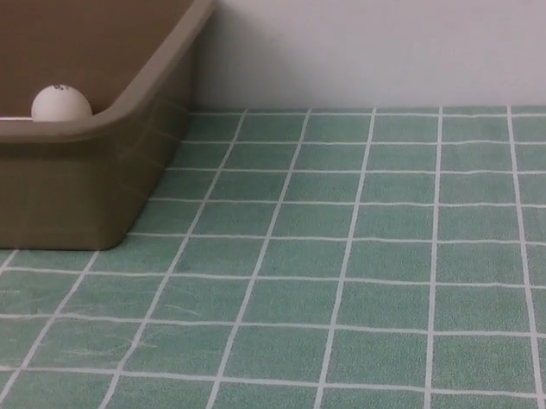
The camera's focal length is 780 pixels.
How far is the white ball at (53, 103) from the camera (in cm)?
51.1
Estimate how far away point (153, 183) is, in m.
0.495
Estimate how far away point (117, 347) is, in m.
0.384
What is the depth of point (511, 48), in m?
0.544
